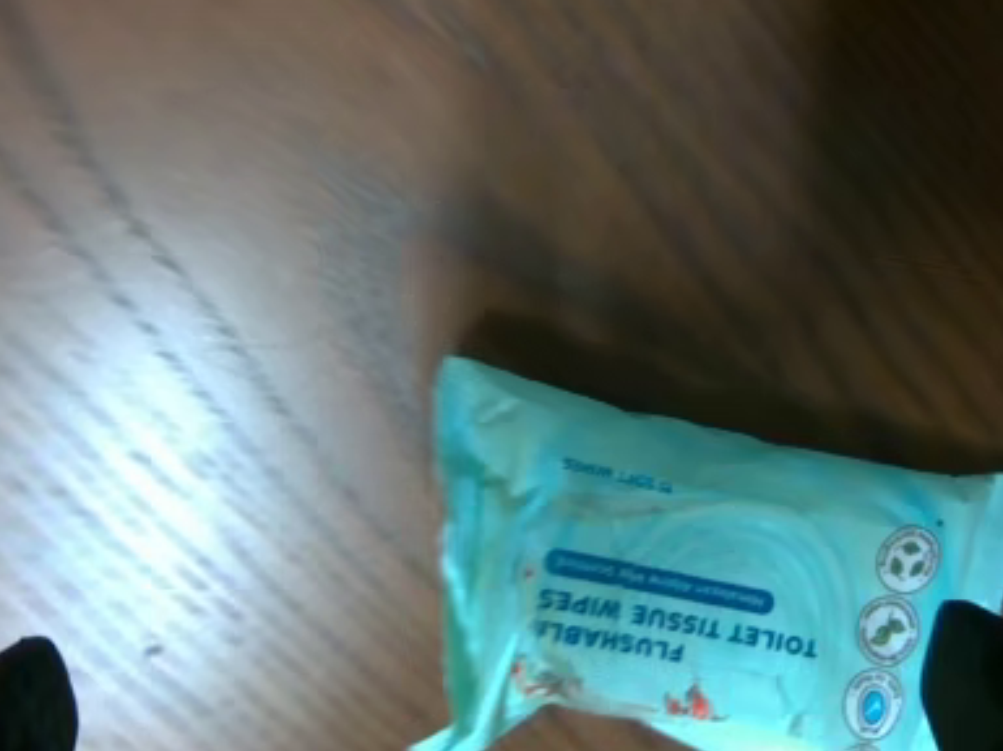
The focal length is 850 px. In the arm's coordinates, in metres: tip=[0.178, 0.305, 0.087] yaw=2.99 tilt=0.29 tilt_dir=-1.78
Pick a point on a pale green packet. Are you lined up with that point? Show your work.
Pale green packet: pixel (702, 574)
Spot straight below the gripper: (471, 516)
Offset right in the image ~ 0.045 m
Offset up in the image ~ -0.010 m
Image right, in the arm's axes = (cos(yaw), sin(yaw)) = (cos(2.99), sin(2.99)) = (-0.989, 0.151)
Image up, in the arm's axes = (-sin(yaw), cos(yaw)) = (-0.151, -0.989)
Move = offset right * image right + offset up * image up = 0.045 * (-0.989, 0.151) + (-0.010) * (-0.151, -0.989) = (-0.043, 0.017) m
Target = tip + move = (0.178, 0.305) + (-0.043, 0.017) = (0.135, 0.322) m
Length of the move = sqrt((-0.043)**2 + 0.017**2) = 0.046 m
Lined up (within 0.02 m)? 0.046 >= 0.02, so no
